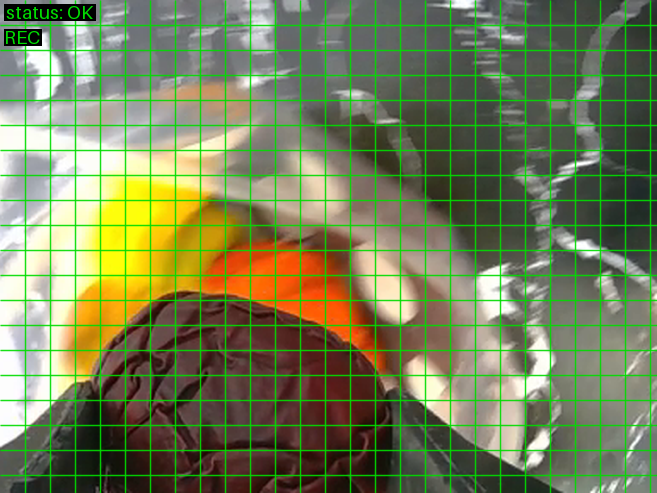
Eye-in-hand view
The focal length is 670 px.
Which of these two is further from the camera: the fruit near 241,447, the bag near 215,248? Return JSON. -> {"estimate": "bag"}
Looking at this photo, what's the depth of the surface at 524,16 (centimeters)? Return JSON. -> {"estimate_cm": 18.6}
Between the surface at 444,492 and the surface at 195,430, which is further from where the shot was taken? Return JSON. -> {"estimate": "surface at 195,430"}
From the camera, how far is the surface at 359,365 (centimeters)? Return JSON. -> {"estimate_cm": 13.6}
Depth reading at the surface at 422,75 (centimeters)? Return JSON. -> {"estimate_cm": 21.3}
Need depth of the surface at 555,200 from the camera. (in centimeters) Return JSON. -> {"estimate_cm": 19.4}
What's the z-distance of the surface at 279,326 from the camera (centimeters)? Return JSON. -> {"estimate_cm": 13.6}
